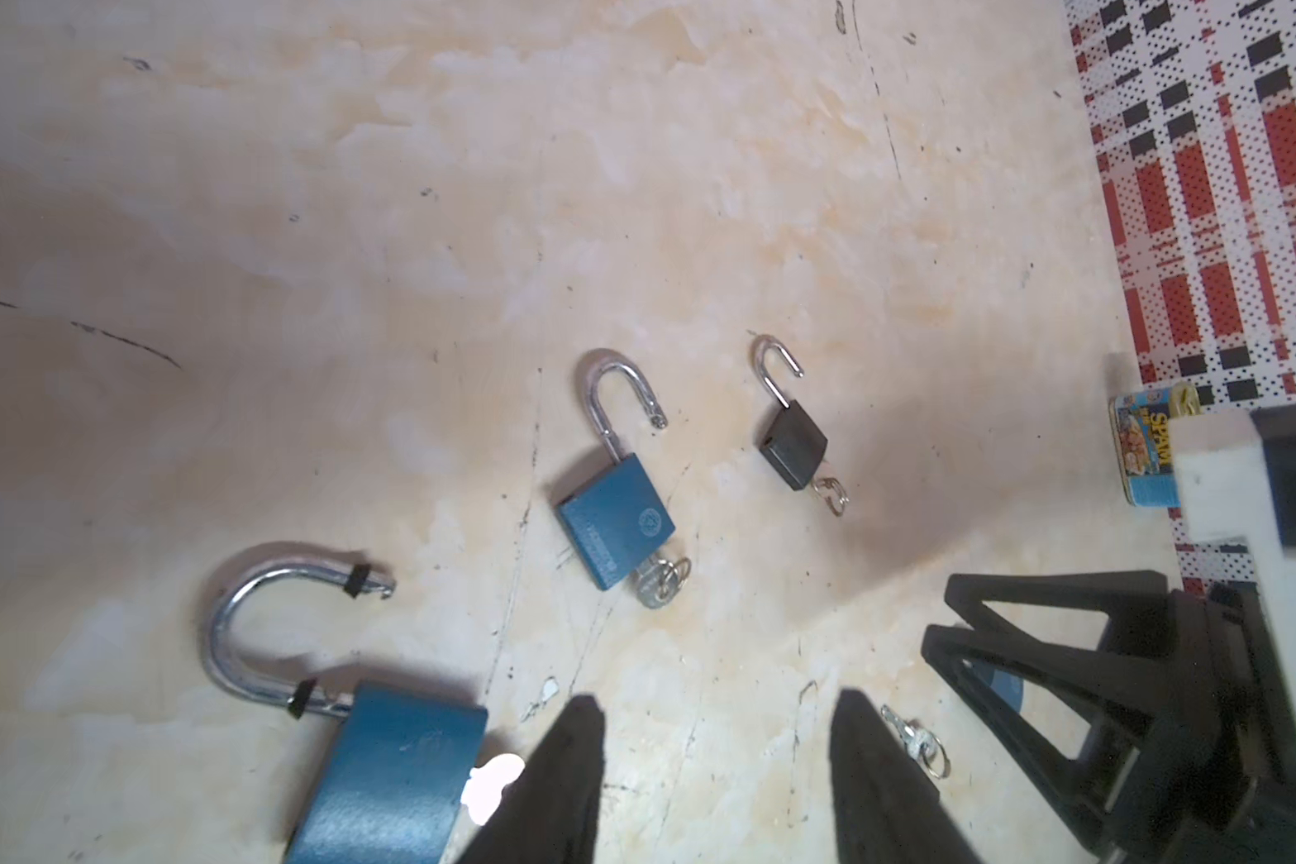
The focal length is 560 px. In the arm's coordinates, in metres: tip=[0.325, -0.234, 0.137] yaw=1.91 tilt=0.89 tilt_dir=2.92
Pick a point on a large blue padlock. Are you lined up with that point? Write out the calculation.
Large blue padlock: at (614, 515)
Going straight down, the gripper lands at: (513, 644)
Error right in the image ≈ 0.029 m
Error up in the image ≈ 0.042 m
Image right, in the arm's axes = (cos(yaw), sin(yaw)) = (cos(1.91), sin(1.91)) = (-0.333, 0.943)
Image up, in the arm's axes = (-sin(yaw), cos(yaw)) = (-0.943, -0.333)
Move = error right × image right + error up × image up = 0.029 × (-0.333, 0.943) + 0.042 × (-0.943, -0.333) = (-0.049, 0.013) m
Goal = tip + move = (0.325, -0.234) + (-0.049, 0.013) = (0.276, -0.221) m
Length of the move = √((-0.049)² + 0.013²) = 0.051 m
Lined up (within 0.02 m)? 0.051 ≥ 0.02, so no
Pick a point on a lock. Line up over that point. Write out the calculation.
Lock: at (796, 443)
Going straight down, the gripper lands at: (513, 644)
Error right in the image ≈ 0.122 m
Error up in the image ≈ 0.077 m
Image right, in the arm's axes = (cos(yaw), sin(yaw)) = (cos(1.91), sin(1.91)) = (-0.333, 0.943)
Image up, in the arm's axes = (-sin(yaw), cos(yaw)) = (-0.943, -0.333)
Move = error right × image right + error up × image up = 0.122 × (-0.333, 0.943) + 0.077 × (-0.943, -0.333) = (-0.113, 0.089) m
Goal = tip + move = (0.325, -0.234) + (-0.113, 0.089) = (0.212, -0.145) m
Length of the move = √((-0.113)² + 0.089²) = 0.144 m
Already lined up (within 0.02 m)? 0.144 ≥ 0.02, so no
